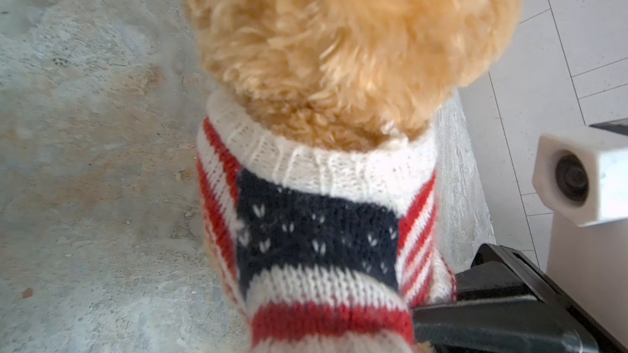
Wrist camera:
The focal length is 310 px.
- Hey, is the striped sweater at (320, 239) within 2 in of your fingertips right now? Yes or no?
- yes
